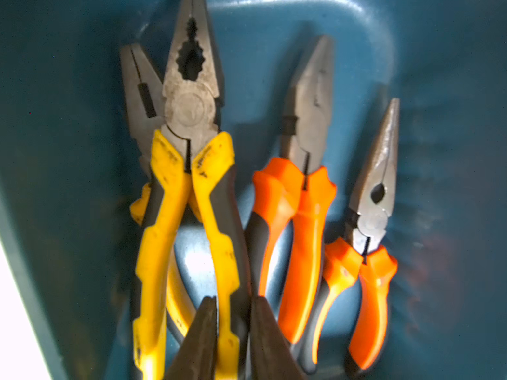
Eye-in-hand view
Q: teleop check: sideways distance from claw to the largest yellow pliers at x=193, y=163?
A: left by 15 mm
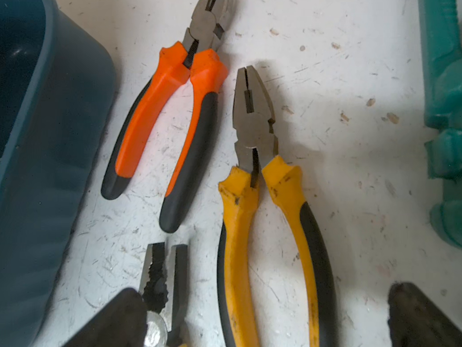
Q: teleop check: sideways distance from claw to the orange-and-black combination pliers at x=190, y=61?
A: left by 49 mm
